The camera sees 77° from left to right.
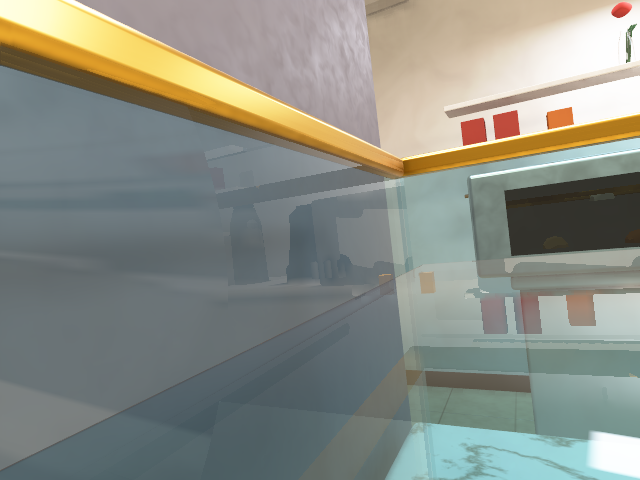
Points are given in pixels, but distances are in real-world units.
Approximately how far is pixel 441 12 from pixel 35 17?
351.6 cm

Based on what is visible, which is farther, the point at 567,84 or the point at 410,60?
the point at 410,60

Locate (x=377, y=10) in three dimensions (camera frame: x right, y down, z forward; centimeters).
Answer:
(45.7, -182.5, 320.7)

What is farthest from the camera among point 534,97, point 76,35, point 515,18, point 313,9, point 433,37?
point 433,37

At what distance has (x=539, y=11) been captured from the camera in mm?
2758

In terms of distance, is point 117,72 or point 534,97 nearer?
point 117,72

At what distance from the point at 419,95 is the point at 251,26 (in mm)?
3004

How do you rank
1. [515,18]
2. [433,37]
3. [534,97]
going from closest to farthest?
[534,97] < [515,18] < [433,37]

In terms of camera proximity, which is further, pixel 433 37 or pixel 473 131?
pixel 433 37

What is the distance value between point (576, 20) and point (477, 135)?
1.162 m

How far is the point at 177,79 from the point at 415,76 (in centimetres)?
334.2

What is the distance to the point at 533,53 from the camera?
2.787m

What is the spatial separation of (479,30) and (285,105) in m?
3.299

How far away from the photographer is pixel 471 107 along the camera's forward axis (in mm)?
2427

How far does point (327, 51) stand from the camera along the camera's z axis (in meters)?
0.580

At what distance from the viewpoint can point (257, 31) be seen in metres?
0.419

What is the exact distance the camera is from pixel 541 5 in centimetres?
275.1

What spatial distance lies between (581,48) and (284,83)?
302.7 cm

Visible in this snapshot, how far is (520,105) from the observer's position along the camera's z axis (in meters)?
2.838

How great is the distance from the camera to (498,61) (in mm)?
2886

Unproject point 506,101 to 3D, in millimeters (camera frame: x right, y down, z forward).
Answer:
(1103, -819, 2384)

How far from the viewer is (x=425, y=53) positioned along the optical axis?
3108mm

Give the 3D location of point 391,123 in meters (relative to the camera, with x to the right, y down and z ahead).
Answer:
(0.577, -0.940, 3.255)
